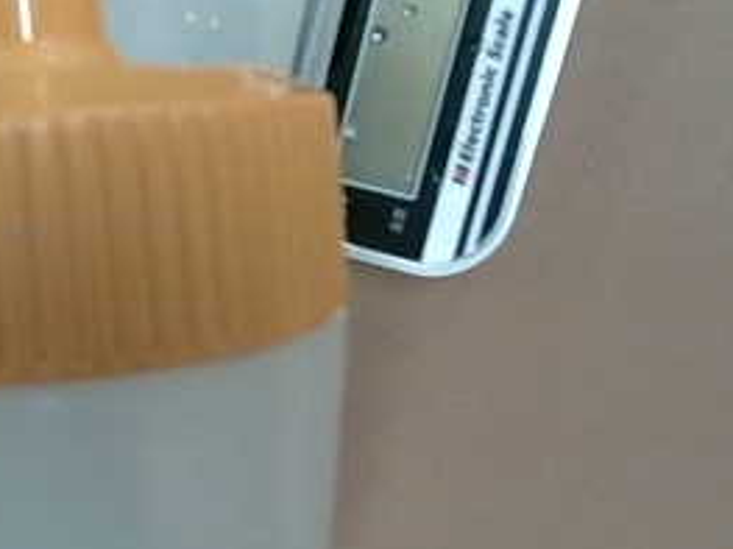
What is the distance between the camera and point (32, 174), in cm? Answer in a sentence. Relative to the camera, point (32, 174) sits at a depth of 6.6 centimeters.
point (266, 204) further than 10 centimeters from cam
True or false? false
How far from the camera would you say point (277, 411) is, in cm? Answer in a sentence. The distance between the lens and point (277, 411) is 24.1 centimeters.
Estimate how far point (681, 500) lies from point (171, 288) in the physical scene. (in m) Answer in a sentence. The estimated distance from point (681, 500) to point (171, 288) is 0.253 meters.
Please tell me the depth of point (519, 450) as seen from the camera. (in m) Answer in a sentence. The camera sees point (519, 450) at a depth of 0.299 meters.
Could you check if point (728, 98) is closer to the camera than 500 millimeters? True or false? true
